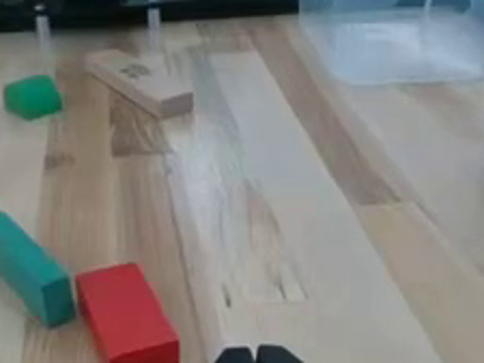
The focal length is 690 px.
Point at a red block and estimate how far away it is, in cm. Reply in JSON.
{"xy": [119, 306], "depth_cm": 30.5}
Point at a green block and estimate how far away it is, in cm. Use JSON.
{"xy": [33, 273], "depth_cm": 31.3}
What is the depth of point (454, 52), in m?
0.533
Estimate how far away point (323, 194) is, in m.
0.407
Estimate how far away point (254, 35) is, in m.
0.652
